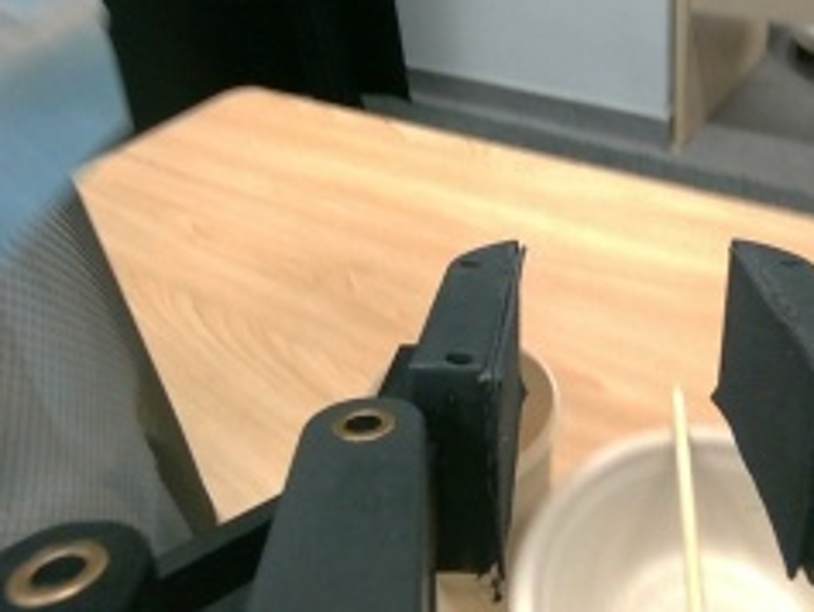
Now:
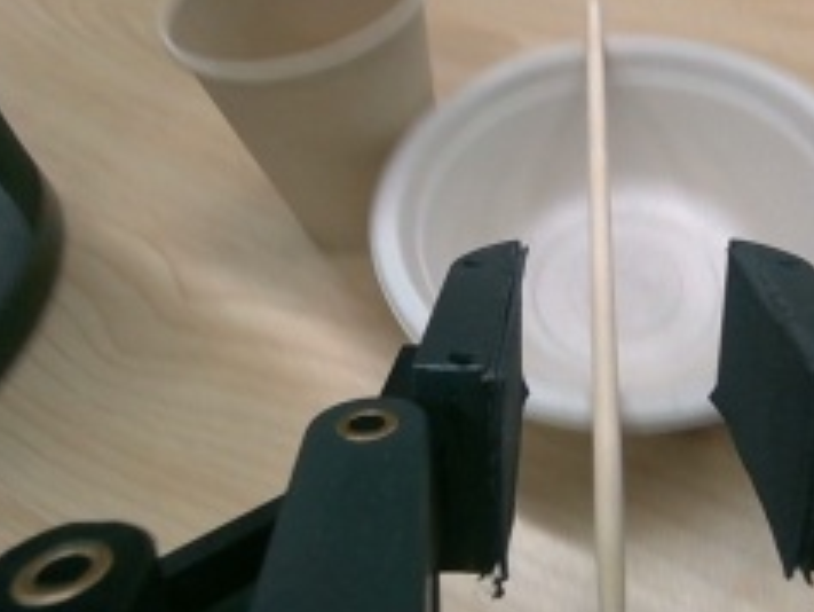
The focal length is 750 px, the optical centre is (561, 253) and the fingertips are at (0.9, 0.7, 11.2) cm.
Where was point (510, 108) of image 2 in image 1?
[613, 486]
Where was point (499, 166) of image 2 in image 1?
[603, 534]
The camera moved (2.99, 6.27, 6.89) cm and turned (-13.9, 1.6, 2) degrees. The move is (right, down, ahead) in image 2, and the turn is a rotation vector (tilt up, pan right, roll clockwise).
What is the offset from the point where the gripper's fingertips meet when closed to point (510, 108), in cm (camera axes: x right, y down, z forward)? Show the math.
Match in image 1: (613, 486)
Lens distortion: small
Without the rotation = (613, 486) rotated by (13.9, -1.6, -2) degrees = (595, 295)
Disparity in y = 295 - 108 = 187 px
Pixels from centre = 295 - 253 = 42 px
Depth = (focal length · move down - pixels from centre · move ahead) / disparity = (750 · 6.27 - 42 · 6.89) / 187 = (4702.5 - 289.38) / 187 = 4413.12 / 187 = 23.6 cm
Right of the camera = (x - centre x) · depth / focal length = (510 - 561) · 23.6 / 750 = -1.6 cm
Down from the camera = (y - centre y) · depth / focal length = (108 - 253) · 23.6 / 750 = -4.6 cm
Offset = (right, down, depth) - fingertips = (-1.6, -4.6, 23.6) - (0.9, 0.7, 11.2) = (-2.5, -5.3, 12.4) cm
Is that point where the fingertips would close? no
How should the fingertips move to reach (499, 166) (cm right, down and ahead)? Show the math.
Match in image 1: (603, 534)
Lens distortion: small
Without the rotation = (603, 534) rotated by (13.9, -1.6, -2) degrees = (586, 339)
Disparity in y = 339 - 166 = 173 px
Pixels from centre = 339 - 253 = 86 px
Depth = (focal length · move down - pixels from centre · move ahead) / disparity = (750 · 6.27 - 86 · 6.89) / 173 = (4702.5 - 592.54) / 173 = 4109.96 / 173 = 23.8 cm
Right of the camera = (x - centre x) · depth / focal length = (499 - 561) · 23.8 / 750 = -2.0 cm
Down from the camera = (y - centre y) · depth / focal length = (166 - 253) · 23.8 / 750 = -2.8 cm
Offset = (right, down, depth) - fingertips = (-2.0, -2.8, 23.8) - (0.9, 0.7, 11.2) = (-2.9, -3.5, 12.6) cm
Is that point where the fingertips would close? no
